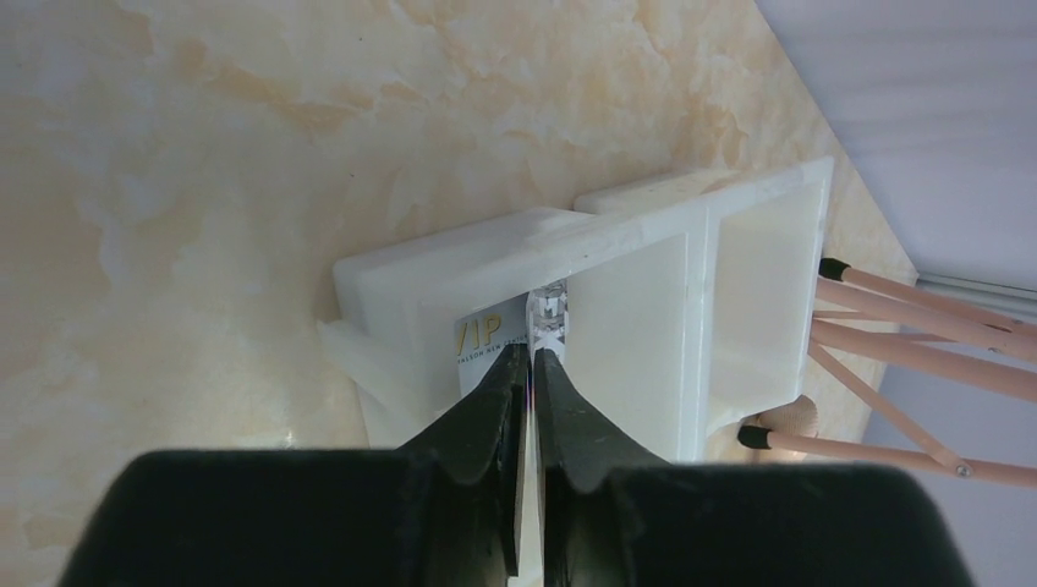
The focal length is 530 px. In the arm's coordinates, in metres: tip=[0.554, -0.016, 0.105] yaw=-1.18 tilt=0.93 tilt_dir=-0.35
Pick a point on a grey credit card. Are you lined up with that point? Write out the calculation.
Grey credit card: pixel (478, 350)
Where the gripper would land if lowered straight down: (389, 307)
Error right in the image ≈ 0.024 m
Error up in the image ≈ -0.016 m
Image right, in the arm's axes = (cos(yaw), sin(yaw)) = (cos(-1.18), sin(-1.18)) = (0.381, -0.925)
Image up, in the arm's axes = (-sin(yaw), cos(yaw)) = (0.925, 0.381)
Move = error right × image right + error up × image up = 0.024 × (0.381, -0.925) + (-0.016) × (0.925, 0.381) = (-0.006, -0.028) m
Goal = tip + move = (0.554, -0.016) + (-0.006, -0.028) = (0.548, -0.044) m
Distance to move = √((-0.006)² + (-0.028)²) = 0.029 m
Lined up (within 0.02 m)? 0.029 ≥ 0.02, so no
